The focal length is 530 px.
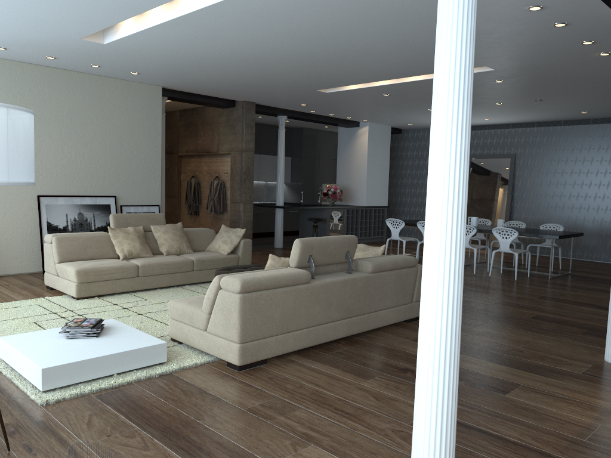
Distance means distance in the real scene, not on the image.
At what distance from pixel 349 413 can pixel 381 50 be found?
14.4 ft

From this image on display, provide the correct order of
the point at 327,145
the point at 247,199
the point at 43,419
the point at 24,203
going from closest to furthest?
the point at 43,419 < the point at 24,203 < the point at 247,199 < the point at 327,145

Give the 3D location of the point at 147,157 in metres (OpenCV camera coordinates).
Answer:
(-2.64, -1.19, 8.86)

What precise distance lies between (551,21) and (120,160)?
6436 millimetres

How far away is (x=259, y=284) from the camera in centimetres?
399

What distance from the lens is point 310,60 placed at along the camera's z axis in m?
6.77

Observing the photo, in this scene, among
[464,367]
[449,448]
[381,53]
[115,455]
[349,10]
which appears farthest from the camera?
[381,53]

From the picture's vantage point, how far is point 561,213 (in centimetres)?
1160

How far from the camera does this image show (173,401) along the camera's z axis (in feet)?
11.1

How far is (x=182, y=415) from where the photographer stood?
3.17 m

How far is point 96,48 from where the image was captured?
651 cm

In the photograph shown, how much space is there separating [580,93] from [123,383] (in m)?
8.02

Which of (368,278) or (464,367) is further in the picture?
(368,278)

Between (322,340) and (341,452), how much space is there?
5.82ft

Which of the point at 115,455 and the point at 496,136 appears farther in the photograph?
the point at 496,136

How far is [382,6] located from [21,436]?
13.8 ft

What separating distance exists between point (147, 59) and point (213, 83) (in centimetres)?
162

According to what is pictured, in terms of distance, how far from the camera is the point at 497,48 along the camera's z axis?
5.92 m

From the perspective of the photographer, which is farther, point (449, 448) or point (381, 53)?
point (381, 53)

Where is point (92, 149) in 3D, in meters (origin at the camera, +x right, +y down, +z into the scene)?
(-3.30, -1.23, 8.19)

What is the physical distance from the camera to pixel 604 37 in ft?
17.6

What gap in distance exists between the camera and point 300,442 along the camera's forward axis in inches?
114

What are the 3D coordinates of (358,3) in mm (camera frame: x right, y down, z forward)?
(461, -1967, 4621)
